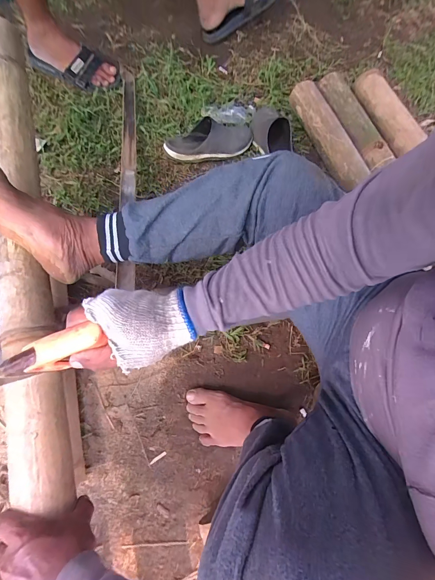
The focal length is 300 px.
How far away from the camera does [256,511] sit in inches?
9.00

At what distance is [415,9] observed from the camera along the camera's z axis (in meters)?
1.188

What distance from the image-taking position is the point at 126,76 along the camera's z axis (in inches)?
37.08

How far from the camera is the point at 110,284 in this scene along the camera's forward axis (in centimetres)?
67.7

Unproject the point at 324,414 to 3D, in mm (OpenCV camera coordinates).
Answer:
(127, 147, 350)

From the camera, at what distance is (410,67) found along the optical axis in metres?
1.066

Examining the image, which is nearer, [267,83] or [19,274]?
[19,274]

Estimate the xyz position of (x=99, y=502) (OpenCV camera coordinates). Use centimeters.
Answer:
(-21.5, 38.8, 54.1)

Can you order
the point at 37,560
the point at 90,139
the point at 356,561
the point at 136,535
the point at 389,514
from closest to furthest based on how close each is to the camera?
the point at 356,561, the point at 389,514, the point at 37,560, the point at 136,535, the point at 90,139

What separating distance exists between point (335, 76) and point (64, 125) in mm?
823

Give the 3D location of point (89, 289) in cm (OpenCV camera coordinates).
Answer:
(-29.5, 0.0, 68.1)

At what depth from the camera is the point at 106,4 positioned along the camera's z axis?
105.3 centimetres

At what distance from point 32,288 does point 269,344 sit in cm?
46.3

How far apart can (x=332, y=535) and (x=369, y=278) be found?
224mm

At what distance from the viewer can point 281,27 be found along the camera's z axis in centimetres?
109.2

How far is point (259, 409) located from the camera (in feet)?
1.796

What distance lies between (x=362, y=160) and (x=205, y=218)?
55.4cm

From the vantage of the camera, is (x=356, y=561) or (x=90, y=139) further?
(x=90, y=139)

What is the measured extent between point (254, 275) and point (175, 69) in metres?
1.018

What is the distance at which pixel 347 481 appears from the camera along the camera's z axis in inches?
9.67

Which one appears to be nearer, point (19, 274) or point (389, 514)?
point (389, 514)

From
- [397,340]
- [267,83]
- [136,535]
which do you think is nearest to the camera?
[397,340]

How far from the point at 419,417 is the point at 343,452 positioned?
0.080 metres
